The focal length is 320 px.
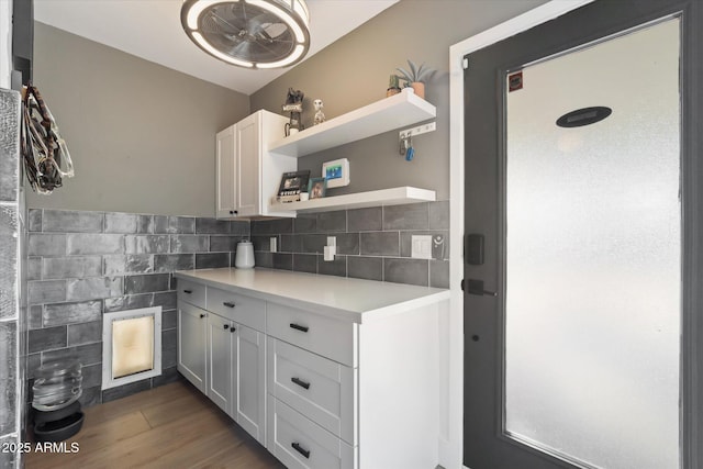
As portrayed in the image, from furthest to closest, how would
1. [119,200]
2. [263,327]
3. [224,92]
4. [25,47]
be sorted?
[224,92] → [119,200] → [263,327] → [25,47]

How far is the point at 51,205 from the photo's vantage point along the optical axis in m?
2.19

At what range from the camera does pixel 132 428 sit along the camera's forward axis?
203 centimetres

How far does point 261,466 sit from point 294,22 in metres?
2.19

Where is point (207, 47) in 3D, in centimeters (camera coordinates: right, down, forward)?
(-74, -96, 167)

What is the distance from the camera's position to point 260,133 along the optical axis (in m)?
2.48

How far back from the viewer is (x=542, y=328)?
4.68 ft

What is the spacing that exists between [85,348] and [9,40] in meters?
2.32

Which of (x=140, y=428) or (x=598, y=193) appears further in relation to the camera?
(x=140, y=428)

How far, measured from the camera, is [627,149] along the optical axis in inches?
47.6

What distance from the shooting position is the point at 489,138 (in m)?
1.56

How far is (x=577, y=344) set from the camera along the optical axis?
1339mm

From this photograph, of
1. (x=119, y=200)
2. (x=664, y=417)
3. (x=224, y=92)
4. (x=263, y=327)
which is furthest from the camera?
(x=224, y=92)

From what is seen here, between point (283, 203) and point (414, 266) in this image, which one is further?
point (283, 203)

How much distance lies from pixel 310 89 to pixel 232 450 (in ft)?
8.13

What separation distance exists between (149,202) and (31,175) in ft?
5.82

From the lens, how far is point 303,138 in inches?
84.7

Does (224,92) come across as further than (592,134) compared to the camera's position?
Yes

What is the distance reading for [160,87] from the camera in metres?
2.71

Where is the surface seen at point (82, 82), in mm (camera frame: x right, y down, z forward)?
(-1940, -1095, 2346)

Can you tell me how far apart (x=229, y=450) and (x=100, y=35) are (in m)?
2.91

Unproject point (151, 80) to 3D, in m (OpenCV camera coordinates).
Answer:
(-1.64, -1.26, 2.66)

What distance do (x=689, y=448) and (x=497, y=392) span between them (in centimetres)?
63
